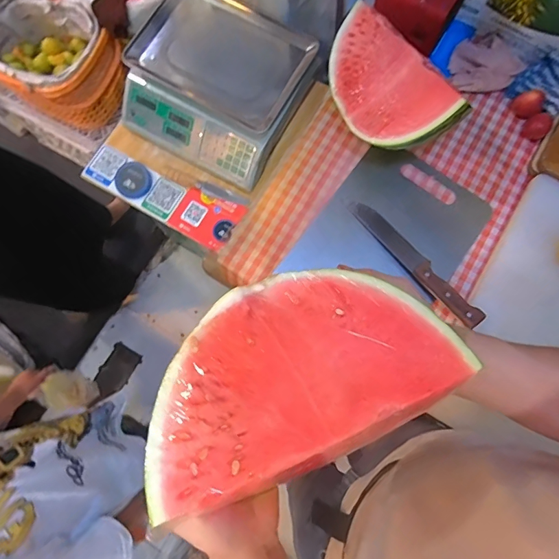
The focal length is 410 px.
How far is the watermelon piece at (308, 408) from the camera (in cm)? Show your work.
Edges: (144, 493), (474, 355)
True size ≈ 30.0 cm
Apparent size = √((474 - 144)² + (493 - 355)²) = 358 px
Depth = focal length · true size / apparent size = 410 · 30.0 / 358 = 34.4 cm
